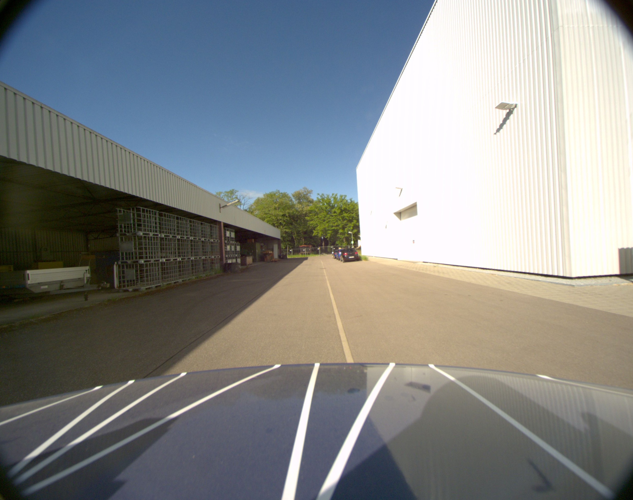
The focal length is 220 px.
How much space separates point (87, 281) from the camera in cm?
828

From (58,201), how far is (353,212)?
172ft

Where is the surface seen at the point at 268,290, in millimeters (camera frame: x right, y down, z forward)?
(-2079, 1605, 9312)

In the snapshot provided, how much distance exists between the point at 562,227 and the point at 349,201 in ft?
168

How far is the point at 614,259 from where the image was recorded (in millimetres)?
6266

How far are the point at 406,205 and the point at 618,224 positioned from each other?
11.7 meters

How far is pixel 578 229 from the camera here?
6.24 m

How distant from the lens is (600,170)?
6232mm

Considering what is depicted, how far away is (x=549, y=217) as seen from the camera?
6.78 m

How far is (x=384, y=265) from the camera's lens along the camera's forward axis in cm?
1707

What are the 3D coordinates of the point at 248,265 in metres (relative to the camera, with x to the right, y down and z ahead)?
(-7.96, 1.48, 25.60)

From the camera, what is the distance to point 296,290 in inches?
367

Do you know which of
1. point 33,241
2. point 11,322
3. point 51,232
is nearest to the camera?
point 11,322

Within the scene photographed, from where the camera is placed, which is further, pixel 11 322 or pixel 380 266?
pixel 380 266

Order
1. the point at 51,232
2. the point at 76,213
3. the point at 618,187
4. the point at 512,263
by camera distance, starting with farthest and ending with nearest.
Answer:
the point at 51,232 → the point at 76,213 → the point at 512,263 → the point at 618,187

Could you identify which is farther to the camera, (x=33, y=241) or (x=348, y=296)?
(x=33, y=241)

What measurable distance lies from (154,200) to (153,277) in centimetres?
344

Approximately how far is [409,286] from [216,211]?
1373 centimetres

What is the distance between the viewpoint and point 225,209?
17.4 m

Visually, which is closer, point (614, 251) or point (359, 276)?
point (614, 251)

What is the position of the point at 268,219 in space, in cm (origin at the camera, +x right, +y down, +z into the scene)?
(-1126, -746, 5067)

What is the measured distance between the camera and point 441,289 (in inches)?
291

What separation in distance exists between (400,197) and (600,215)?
42.2ft
